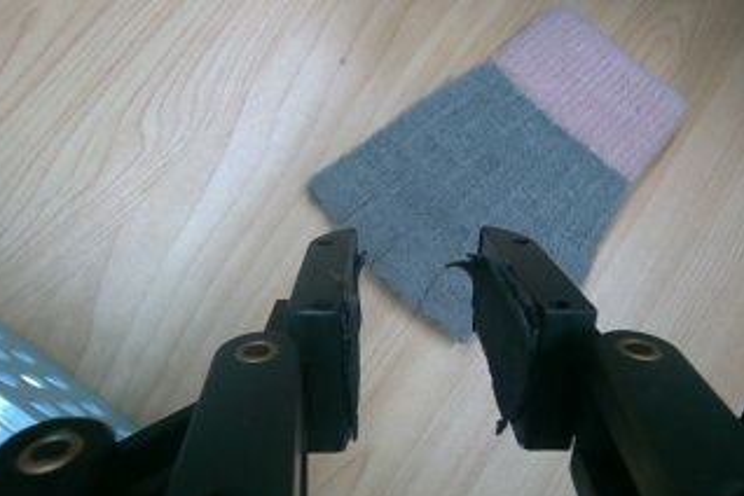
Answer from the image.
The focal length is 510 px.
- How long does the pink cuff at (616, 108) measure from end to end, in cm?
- 8.7 centimetres
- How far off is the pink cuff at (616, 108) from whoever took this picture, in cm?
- 24.3 centimetres
